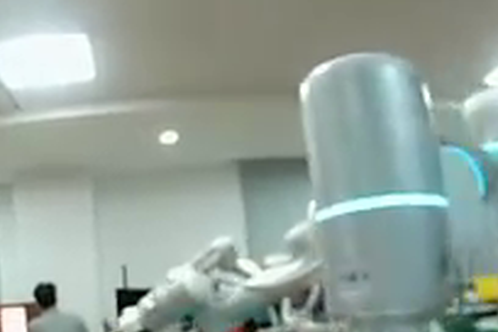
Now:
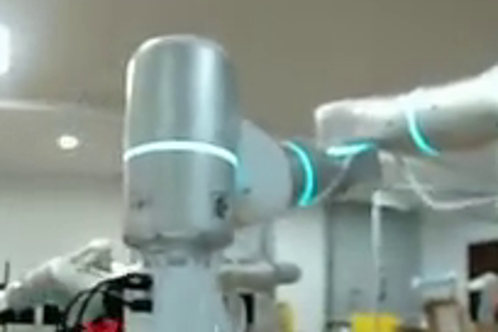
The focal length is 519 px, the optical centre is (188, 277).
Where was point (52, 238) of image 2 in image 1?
[166, 235]
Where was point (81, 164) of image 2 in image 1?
[187, 158]
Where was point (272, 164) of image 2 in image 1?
[467, 190]
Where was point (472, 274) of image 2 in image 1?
out of view
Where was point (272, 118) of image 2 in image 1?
hidden
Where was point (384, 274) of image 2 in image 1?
out of view
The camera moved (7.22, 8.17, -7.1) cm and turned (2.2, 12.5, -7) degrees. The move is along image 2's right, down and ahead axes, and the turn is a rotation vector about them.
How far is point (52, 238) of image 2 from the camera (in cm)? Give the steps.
In image 1: (166, 235)
Lens distortion: small
Without the rotation = (166, 235) rotated by (-2.2, -12.5, 7) degrees = (54, 244)
Disparity in y = 244 - 238 = 6 px, too small to triangulate
Estimated depth ≈ 484.2 cm
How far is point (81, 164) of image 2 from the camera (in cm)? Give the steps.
In image 1: (187, 158)
Lens distortion: small
Without the rotation = (187, 158) rotated by (-2.2, -12.5, 7) degrees = (86, 170)
Disparity in y = 170 - 164 = 6 px, too small to triangulate
Estimated depth ≈ 492.1 cm
